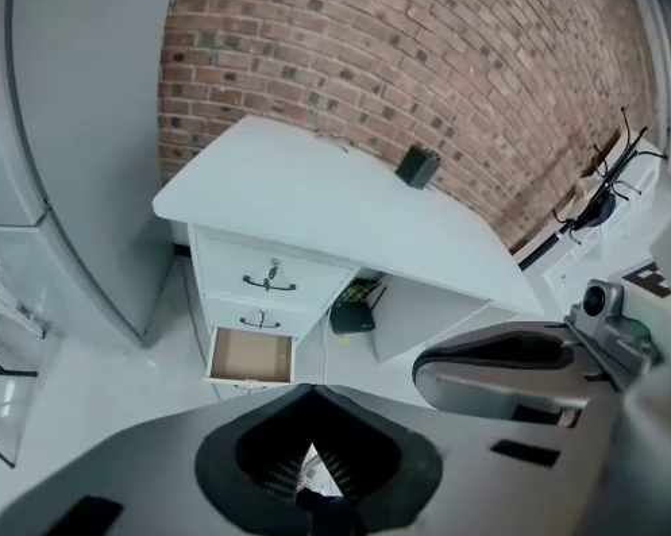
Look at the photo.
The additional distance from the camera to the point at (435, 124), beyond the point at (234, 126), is 23 cm.
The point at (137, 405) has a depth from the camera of 44 cm.
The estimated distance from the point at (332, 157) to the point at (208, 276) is 45 cm.
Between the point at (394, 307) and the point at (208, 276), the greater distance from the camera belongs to the point at (394, 307).
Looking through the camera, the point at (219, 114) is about 55 cm away.
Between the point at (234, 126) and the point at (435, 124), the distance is 72 cm.
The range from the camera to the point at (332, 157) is 55 cm.
